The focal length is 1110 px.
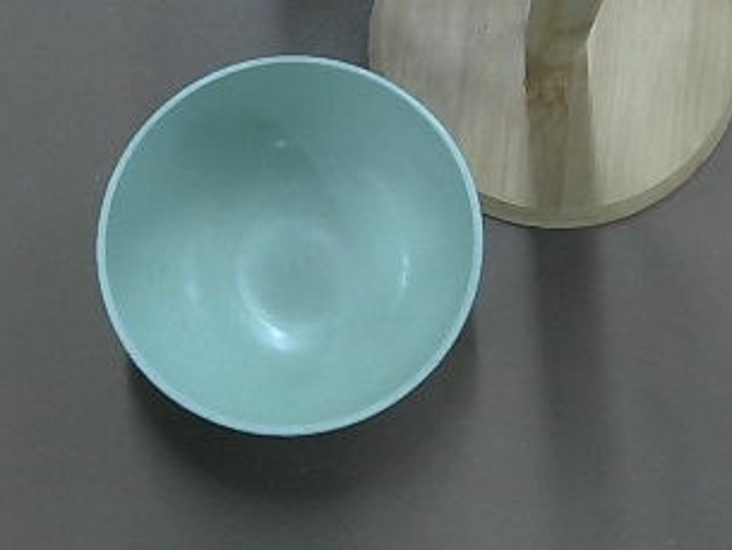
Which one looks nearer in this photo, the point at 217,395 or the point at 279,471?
the point at 217,395

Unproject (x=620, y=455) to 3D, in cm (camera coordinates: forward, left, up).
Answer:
(42.3, -9.6, -6.8)

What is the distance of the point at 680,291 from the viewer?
431 millimetres

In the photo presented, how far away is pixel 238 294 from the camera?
43.0 centimetres

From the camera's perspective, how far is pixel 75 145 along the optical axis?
1.492 ft

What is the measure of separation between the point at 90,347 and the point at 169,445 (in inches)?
1.98

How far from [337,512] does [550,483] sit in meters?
0.081

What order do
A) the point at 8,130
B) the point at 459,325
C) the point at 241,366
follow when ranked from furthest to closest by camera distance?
the point at 8,130
the point at 241,366
the point at 459,325

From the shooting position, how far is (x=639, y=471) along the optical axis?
0.421 metres

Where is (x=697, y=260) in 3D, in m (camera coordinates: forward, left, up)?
(0.433, -0.129, 0.006)

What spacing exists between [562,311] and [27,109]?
0.766ft

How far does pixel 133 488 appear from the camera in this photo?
1.414 feet

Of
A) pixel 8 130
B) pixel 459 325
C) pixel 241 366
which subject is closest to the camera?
pixel 459 325

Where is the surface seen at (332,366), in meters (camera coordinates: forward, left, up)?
(0.419, 0.013, -0.034)

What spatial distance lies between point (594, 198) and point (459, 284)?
7.8 centimetres

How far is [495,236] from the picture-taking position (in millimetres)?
439

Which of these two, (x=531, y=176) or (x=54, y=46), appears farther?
(x=54, y=46)

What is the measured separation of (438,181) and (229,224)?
0.086 m

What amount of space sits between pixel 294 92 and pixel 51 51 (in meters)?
0.121

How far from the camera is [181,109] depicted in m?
0.397

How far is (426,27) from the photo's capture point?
0.444 m

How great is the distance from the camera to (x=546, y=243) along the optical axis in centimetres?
43.7

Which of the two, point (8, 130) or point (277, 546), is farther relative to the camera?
point (8, 130)
